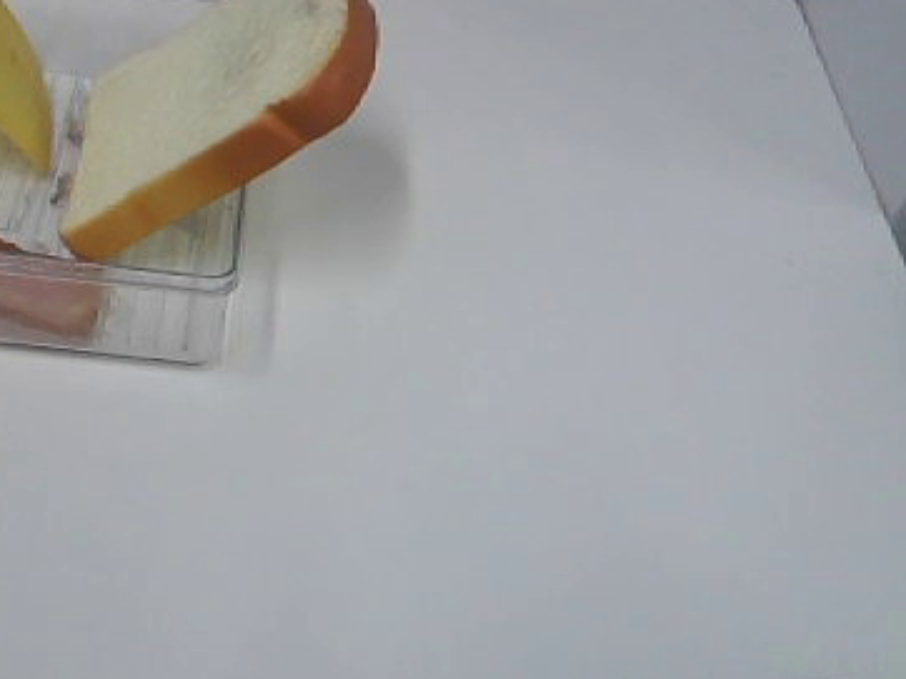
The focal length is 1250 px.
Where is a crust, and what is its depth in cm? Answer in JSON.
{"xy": [301, 116], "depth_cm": 42.8}
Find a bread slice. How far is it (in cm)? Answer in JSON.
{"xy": [269, 71], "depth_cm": 44.4}
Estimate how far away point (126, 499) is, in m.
0.419
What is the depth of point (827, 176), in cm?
55.9
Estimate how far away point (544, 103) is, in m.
0.578
